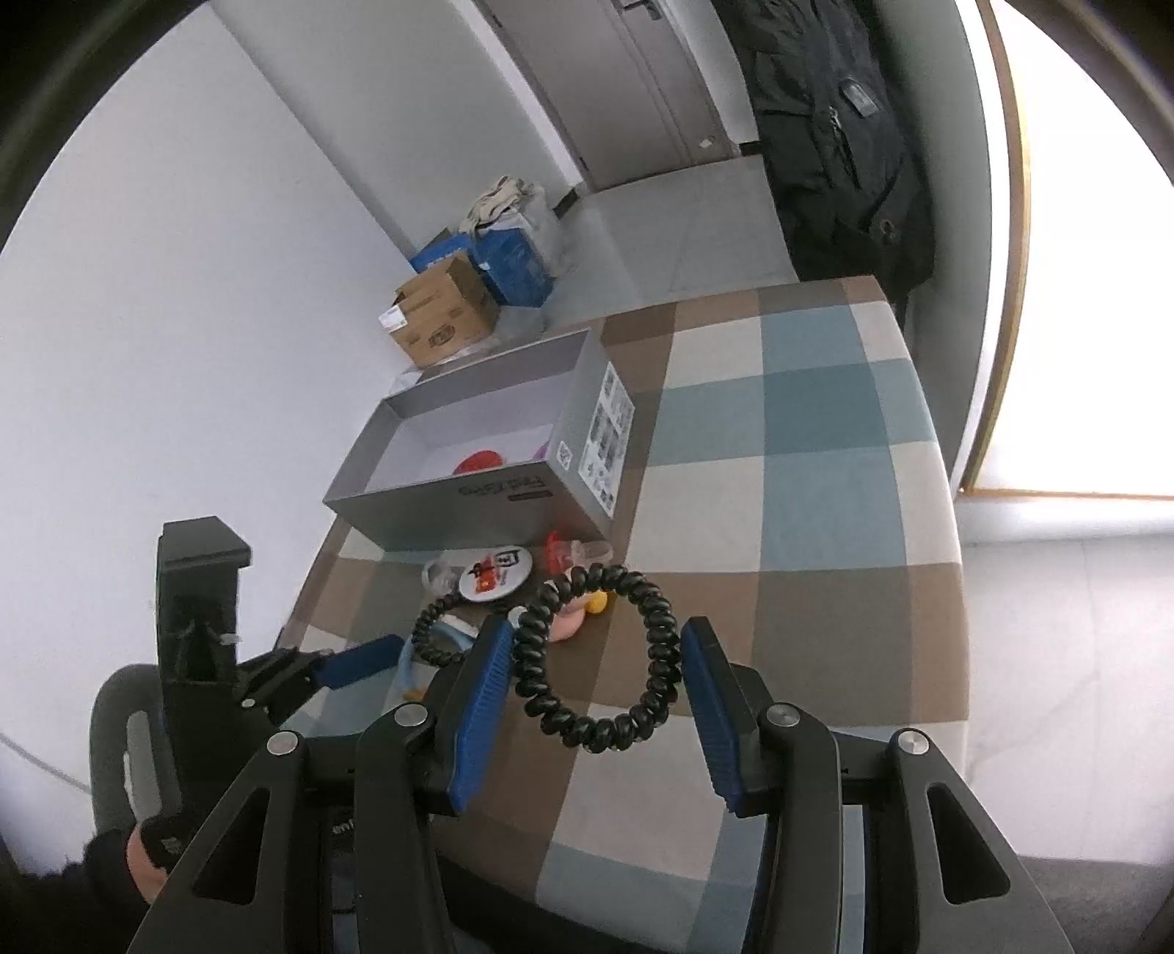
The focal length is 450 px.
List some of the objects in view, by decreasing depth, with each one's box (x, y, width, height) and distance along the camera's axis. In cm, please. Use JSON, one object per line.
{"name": "brown cardboard box", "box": [381, 252, 118, 116], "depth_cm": 105.6}
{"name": "red object", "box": [453, 450, 52, 25], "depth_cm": 30.0}
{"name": "gray cardboard box", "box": [325, 329, 309, 221], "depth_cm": 29.5}
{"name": "red object", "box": [544, 530, 28, 45], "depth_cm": 21.0}

